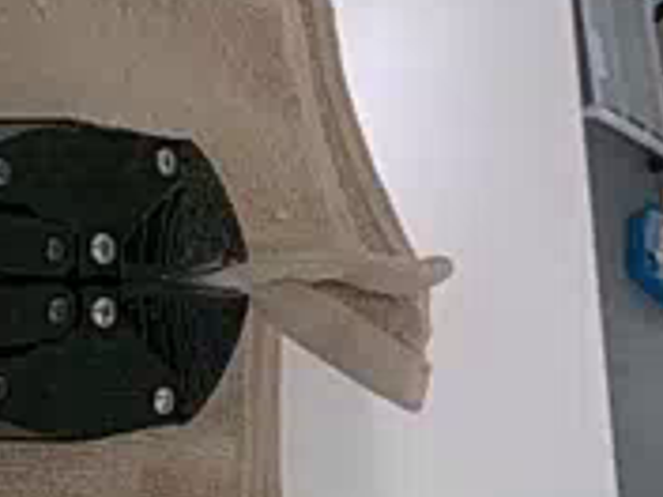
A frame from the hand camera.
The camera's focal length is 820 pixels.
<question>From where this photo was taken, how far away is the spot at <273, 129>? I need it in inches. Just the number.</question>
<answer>13.3</answer>
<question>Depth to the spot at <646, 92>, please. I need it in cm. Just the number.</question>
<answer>218.3</answer>
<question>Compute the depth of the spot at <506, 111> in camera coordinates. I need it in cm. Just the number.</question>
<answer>47.4</answer>
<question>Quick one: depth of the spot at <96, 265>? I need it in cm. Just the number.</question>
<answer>19.4</answer>
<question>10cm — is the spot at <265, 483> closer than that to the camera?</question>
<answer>Nope</answer>
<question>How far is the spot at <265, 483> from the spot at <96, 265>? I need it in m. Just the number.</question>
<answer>0.135</answer>
